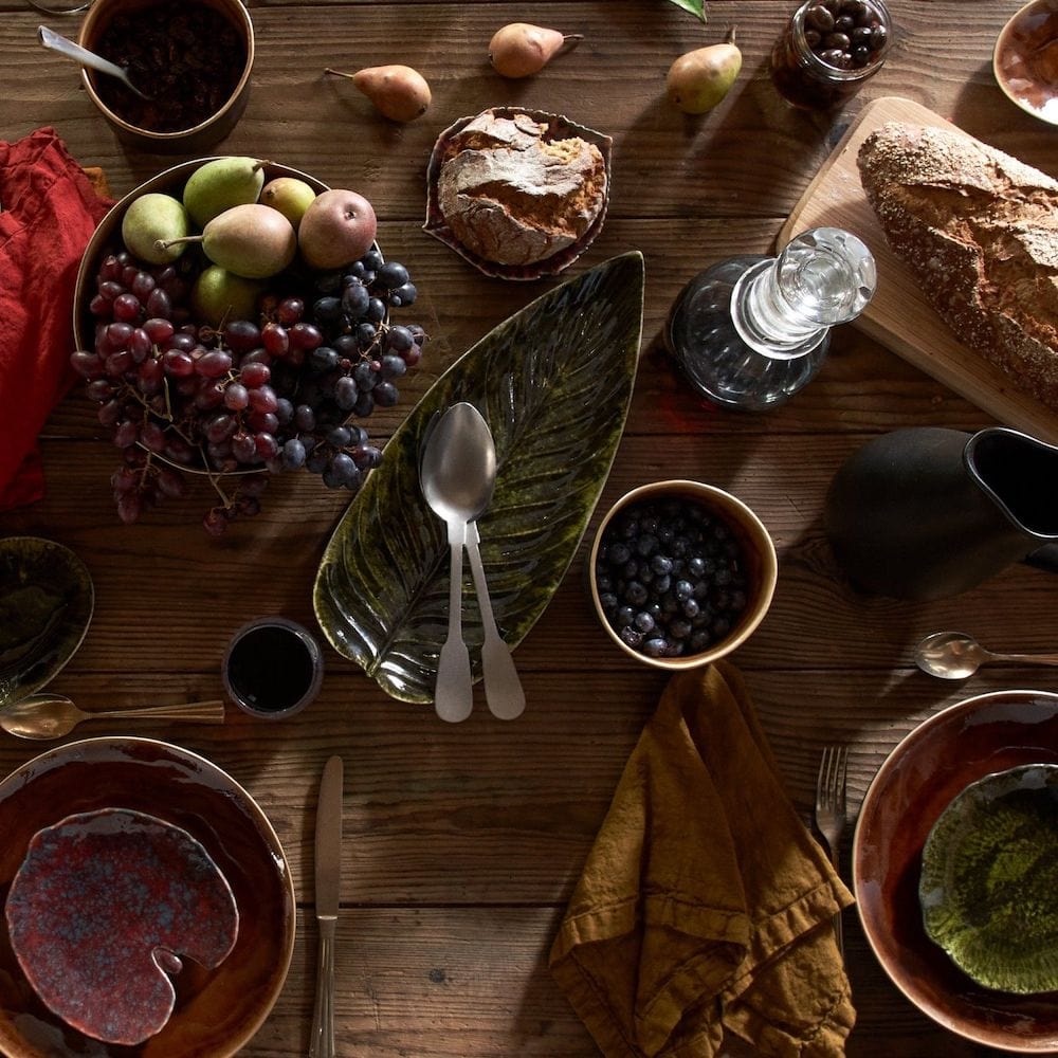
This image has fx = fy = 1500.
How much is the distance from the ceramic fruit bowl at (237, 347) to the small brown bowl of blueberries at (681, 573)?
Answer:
~34.9 centimetres
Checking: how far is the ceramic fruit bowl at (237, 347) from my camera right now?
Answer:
~98.4 centimetres
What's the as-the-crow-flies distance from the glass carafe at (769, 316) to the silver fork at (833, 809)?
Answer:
~36.3 centimetres
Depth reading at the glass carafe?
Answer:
~103.2 centimetres
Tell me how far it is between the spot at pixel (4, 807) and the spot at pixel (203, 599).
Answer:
~19.8 centimetres
